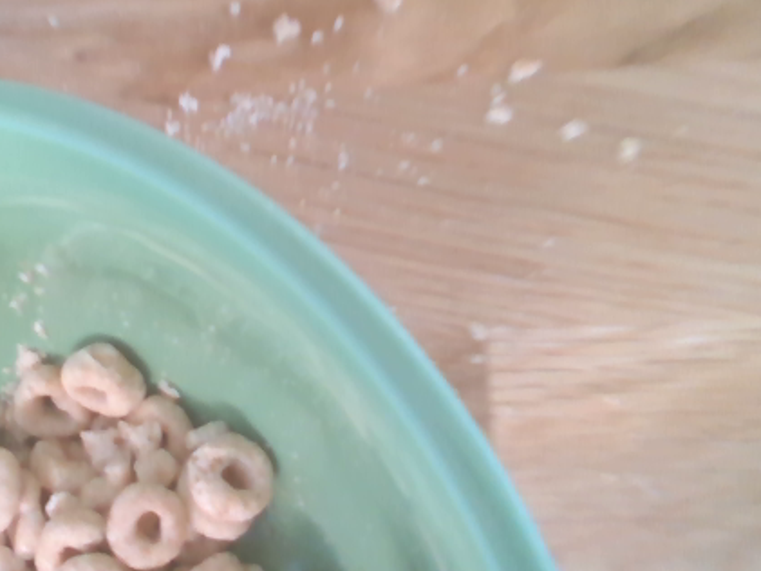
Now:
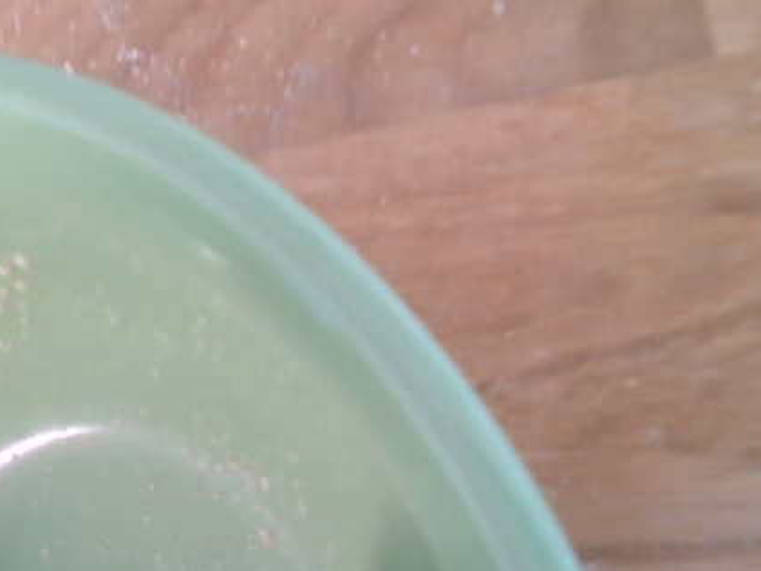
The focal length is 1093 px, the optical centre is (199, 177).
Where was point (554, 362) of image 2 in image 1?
out of view
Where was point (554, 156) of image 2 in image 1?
out of view
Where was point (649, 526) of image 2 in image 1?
out of view
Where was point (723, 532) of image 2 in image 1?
out of view
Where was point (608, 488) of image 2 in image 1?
out of view
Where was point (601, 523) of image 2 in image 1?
out of view
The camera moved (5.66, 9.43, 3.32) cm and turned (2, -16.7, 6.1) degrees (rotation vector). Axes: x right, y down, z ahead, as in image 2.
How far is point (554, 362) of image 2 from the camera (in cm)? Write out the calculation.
In image 1: out of view, so can't triangulate
Depth by eye ≈ 15.5 cm
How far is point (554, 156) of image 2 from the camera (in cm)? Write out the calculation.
In image 1: out of view, so can't triangulate
Depth by eye ≈ 15.8 cm
